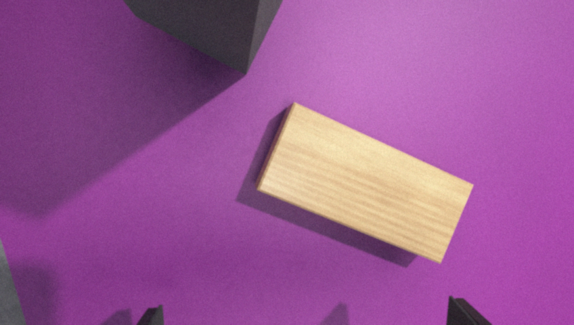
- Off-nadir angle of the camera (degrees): 10 degrees
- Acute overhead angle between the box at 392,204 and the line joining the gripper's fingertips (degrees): 24 degrees
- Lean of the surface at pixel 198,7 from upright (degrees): 0 degrees
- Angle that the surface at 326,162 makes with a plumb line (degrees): 90 degrees
